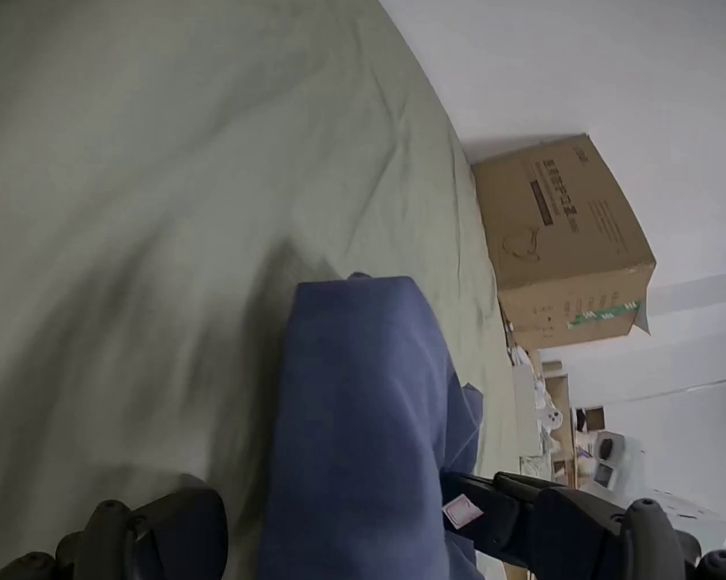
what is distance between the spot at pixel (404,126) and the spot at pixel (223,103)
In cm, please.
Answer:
They're about 32.5cm apart.
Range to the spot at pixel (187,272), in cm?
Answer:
10.2cm or so.
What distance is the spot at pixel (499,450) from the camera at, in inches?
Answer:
Estimated at 19.4in.
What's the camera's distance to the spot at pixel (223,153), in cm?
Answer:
Approximately 12.8cm.
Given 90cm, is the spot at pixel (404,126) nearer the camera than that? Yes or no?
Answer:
yes
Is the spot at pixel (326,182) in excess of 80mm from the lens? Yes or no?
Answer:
yes
